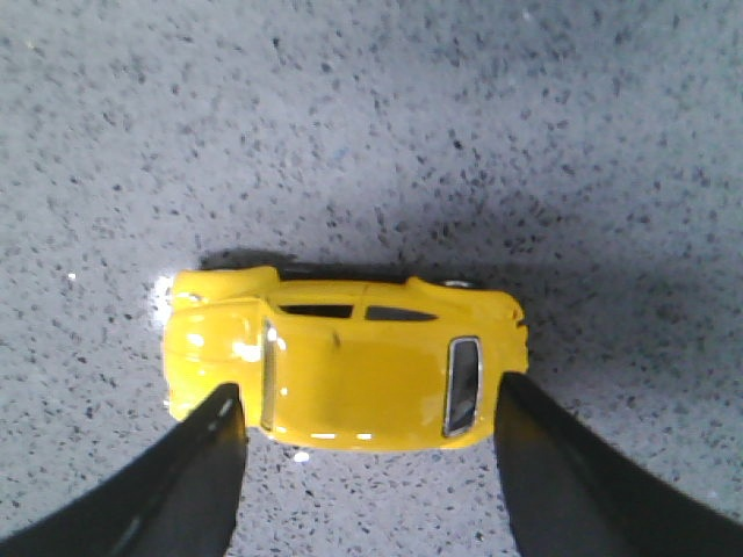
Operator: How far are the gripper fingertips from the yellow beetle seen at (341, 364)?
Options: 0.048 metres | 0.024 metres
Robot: 0.024 metres
